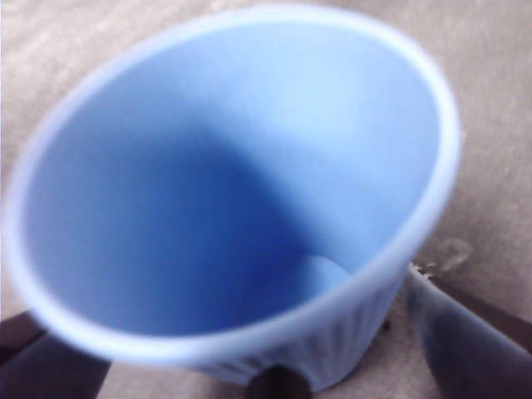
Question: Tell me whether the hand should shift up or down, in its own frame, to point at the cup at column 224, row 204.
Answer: up

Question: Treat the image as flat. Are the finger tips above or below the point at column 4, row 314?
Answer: above

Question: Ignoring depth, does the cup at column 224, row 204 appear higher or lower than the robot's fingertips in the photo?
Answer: higher

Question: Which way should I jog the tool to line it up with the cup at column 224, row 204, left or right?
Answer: left

